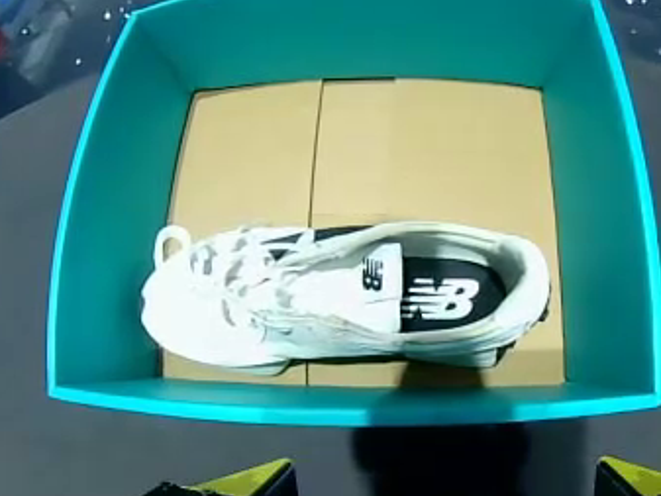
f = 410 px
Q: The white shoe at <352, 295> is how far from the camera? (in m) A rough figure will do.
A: 0.23m
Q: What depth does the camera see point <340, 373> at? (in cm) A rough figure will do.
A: 32cm
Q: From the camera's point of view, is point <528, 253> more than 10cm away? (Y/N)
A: Y
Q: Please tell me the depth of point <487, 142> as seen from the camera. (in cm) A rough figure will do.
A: 35cm
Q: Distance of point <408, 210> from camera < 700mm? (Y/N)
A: Y
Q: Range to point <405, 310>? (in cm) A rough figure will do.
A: 28cm
